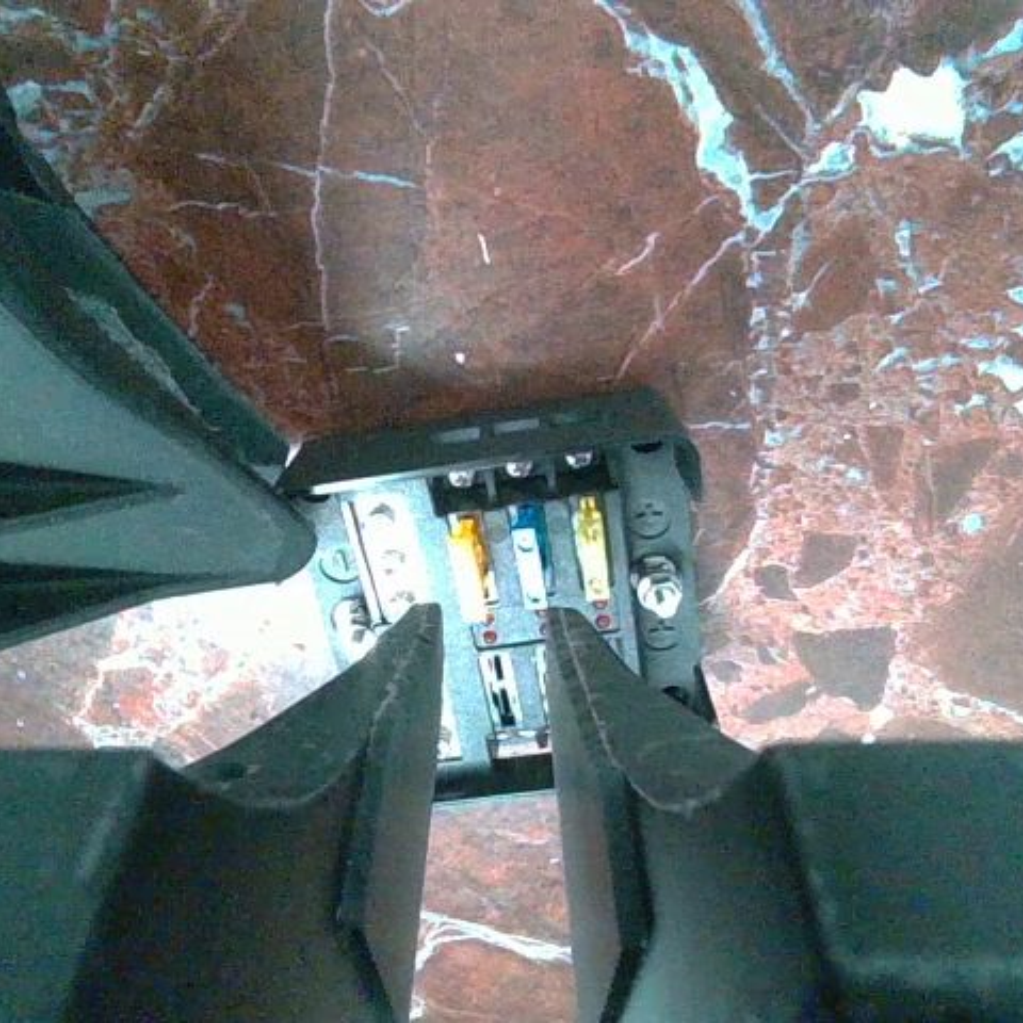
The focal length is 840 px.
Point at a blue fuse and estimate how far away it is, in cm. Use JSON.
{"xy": [529, 523], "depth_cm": 16.9}
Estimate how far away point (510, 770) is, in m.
0.199
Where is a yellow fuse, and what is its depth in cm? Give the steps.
Position in the image: (591, 538)
Edges: (586, 497), (597, 600)
Span in pixels = √((597 − 586)² + (600 − 497)²) = 104 px
Real span ≈ 2.2 cm
Distance = focal length × real span / span in pixels = 840 × 2.2 / 104 = 17.8 cm
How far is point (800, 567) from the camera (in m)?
0.203
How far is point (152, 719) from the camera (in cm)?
22.7
